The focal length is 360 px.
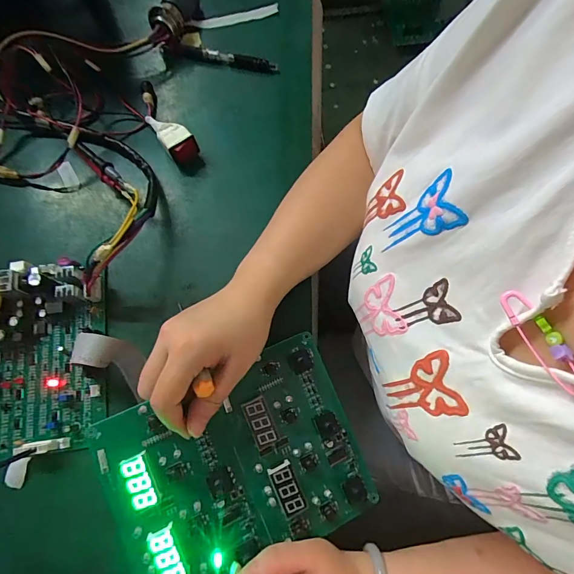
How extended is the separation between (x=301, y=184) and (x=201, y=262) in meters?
0.134

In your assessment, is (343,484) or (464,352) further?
(343,484)

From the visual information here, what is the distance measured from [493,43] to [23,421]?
0.461 meters

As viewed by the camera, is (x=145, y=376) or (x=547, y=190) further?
(x=145, y=376)

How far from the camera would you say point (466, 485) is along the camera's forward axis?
0.753 ft

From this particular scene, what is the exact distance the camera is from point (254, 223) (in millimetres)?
412

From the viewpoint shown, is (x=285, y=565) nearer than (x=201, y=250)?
Yes

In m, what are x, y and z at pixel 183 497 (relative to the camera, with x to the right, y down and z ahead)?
(-0.084, 0.171, 0.292)

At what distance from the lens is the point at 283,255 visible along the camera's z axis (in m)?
0.312

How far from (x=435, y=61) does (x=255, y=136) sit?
0.220 metres

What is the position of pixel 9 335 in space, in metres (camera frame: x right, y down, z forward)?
(-0.257, 0.045, 0.333)

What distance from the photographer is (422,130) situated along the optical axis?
0.251 metres

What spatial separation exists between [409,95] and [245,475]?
1.126ft

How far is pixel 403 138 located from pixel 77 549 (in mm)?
428

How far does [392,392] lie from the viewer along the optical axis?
0.270 m

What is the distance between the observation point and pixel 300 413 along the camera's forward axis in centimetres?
32.4

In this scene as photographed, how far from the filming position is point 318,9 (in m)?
0.490

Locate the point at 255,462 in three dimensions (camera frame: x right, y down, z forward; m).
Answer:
(-0.027, 0.150, 0.308)

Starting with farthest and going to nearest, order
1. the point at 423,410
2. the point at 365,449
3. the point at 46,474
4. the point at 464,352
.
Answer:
the point at 365,449 → the point at 46,474 → the point at 423,410 → the point at 464,352

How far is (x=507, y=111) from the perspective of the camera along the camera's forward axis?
19.9 cm

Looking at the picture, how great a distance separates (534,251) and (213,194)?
321 mm

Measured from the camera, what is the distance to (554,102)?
0.581 feet

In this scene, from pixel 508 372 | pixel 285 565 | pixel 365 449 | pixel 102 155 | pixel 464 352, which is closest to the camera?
pixel 508 372
